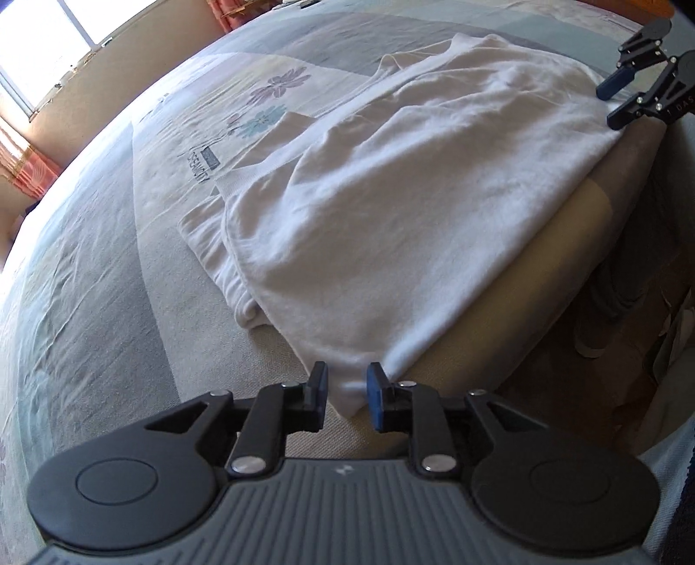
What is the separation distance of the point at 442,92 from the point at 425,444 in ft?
0.955

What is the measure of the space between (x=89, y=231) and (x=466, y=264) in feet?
1.823

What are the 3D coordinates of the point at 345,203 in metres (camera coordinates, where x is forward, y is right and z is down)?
(0.202, 0.002, -0.058)

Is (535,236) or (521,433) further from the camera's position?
(535,236)

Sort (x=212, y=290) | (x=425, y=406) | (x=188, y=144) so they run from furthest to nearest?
(x=188, y=144) → (x=212, y=290) → (x=425, y=406)

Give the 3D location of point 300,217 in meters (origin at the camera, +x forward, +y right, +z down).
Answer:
(0.207, -0.028, -0.051)

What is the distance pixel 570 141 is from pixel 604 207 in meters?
0.059

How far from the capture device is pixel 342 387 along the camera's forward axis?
0.157m

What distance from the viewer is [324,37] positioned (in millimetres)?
483

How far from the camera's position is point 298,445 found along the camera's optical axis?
0.530 ft

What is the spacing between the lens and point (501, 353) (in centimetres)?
16.2

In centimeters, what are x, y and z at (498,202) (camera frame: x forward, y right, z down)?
(18.0, 9.6, -5.7)

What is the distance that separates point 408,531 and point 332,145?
25.3 cm

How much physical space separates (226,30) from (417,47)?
7.035 feet

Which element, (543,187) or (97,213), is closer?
(543,187)

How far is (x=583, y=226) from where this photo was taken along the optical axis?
0.551 feet

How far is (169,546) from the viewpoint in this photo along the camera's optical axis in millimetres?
36

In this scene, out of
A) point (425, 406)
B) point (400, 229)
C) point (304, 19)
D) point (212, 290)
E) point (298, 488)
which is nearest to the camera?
point (298, 488)

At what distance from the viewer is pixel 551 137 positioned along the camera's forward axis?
193 mm

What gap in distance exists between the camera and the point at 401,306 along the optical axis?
172 mm

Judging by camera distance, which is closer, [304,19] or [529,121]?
[529,121]

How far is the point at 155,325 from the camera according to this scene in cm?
24.3

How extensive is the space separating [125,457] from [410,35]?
1.877 feet
